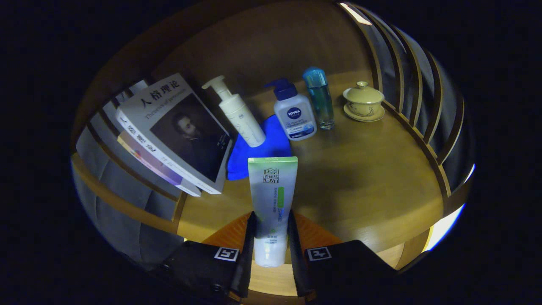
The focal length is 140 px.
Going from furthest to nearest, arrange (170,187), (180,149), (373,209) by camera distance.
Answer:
(170,187) → (180,149) → (373,209)

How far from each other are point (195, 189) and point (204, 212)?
6.2cm

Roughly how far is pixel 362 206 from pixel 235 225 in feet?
0.500

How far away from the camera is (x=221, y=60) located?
209mm

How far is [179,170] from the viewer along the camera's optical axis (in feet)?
0.617

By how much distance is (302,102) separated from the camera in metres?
0.198

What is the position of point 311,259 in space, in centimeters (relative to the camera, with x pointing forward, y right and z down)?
(5.4, 2.0, 6.4)

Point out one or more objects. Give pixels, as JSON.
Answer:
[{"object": "upright white-and-green tube", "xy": [272, 203]}]

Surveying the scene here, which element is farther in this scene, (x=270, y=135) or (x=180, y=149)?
(x=270, y=135)

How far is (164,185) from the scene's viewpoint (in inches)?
9.60

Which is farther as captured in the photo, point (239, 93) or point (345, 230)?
point (239, 93)

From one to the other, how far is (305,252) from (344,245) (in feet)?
0.084

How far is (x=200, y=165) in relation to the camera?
0.221 m

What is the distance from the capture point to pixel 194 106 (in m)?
0.229

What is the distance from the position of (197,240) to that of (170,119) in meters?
0.266

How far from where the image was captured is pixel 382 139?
0.187 meters

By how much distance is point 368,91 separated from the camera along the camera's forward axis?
0.181 metres

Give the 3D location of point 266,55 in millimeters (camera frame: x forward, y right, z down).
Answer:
(205, -16, -238)
